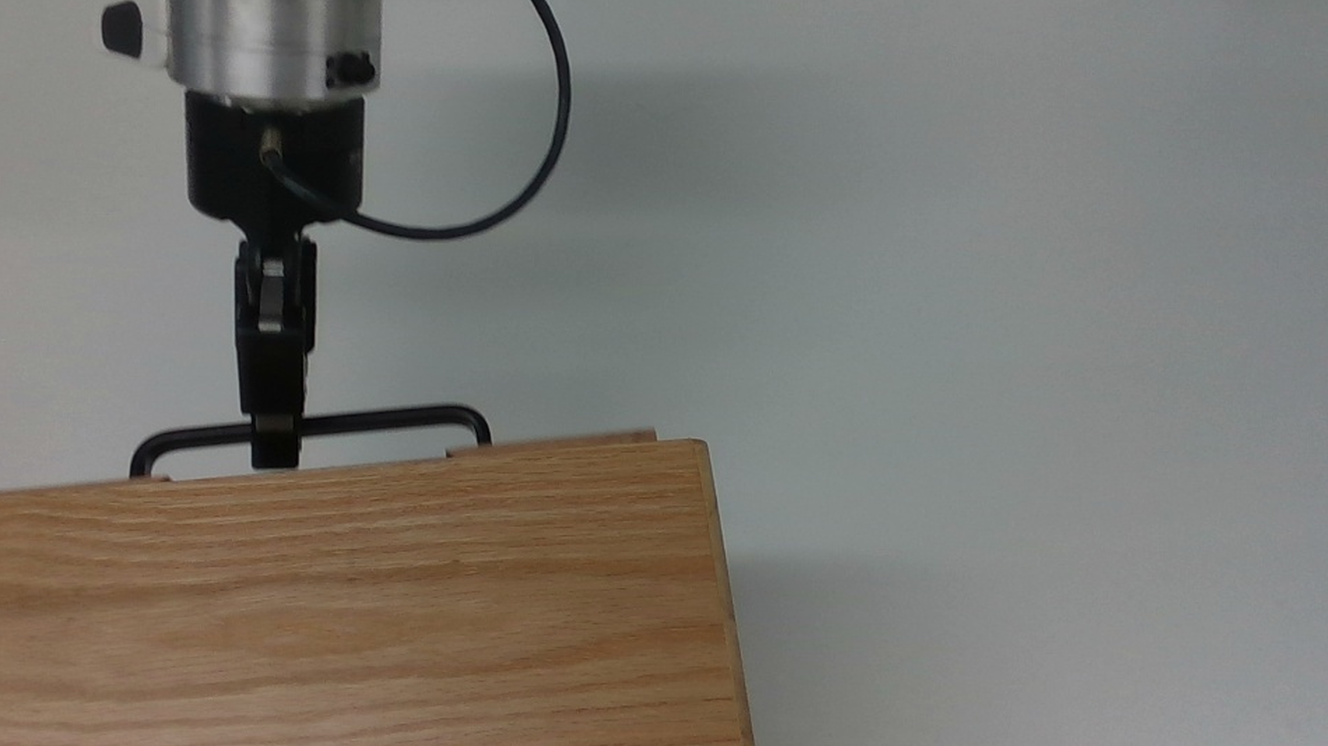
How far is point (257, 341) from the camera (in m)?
0.51
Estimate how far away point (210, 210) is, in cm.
51.9
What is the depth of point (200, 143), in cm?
51.3
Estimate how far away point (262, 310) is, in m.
0.51
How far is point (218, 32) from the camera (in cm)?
48.3
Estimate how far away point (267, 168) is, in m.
0.51
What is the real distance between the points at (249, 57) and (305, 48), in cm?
2.2
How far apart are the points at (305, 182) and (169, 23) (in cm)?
8.2
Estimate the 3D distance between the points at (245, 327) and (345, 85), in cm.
10.6
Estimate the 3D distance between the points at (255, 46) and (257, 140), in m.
0.04
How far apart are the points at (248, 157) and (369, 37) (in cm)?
7.0
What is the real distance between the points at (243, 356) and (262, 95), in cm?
10.7
